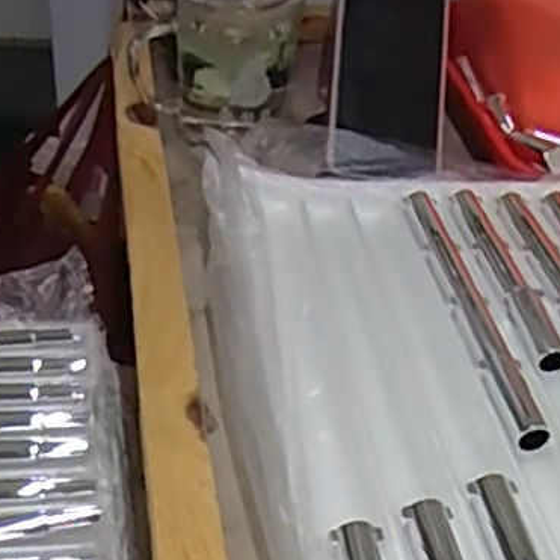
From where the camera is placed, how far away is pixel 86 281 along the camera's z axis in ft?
2.274

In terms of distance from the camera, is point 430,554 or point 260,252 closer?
point 430,554

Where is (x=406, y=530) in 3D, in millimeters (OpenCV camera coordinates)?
(51, 100, 352)

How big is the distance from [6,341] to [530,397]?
1.279ft

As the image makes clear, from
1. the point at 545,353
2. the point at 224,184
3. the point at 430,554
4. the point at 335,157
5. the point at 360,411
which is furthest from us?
the point at 335,157

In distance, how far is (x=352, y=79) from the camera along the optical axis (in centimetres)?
61.5

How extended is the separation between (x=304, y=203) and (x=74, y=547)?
0.812 feet

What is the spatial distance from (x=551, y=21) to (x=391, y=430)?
33.8 cm

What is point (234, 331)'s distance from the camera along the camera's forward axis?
459 mm

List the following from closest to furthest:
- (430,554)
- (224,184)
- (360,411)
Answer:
(430,554) → (360,411) → (224,184)

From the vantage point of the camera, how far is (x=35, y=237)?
902mm

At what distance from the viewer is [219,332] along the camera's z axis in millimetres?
474

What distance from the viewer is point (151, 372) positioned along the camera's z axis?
0.426 meters

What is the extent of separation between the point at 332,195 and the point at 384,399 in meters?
0.168

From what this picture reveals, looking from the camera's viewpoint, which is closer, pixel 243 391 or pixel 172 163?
pixel 243 391

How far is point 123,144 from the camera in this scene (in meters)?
0.576

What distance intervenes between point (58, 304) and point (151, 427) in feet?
1.017

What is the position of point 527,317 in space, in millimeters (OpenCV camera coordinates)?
(128, 20, 470)

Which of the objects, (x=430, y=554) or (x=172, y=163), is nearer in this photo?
(x=430, y=554)

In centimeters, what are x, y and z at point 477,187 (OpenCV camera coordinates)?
(12.1, -5.6, 55.9)

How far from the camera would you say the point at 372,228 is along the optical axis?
0.526 meters

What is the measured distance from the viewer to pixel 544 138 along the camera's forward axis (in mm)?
647

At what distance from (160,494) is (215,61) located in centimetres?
37.3
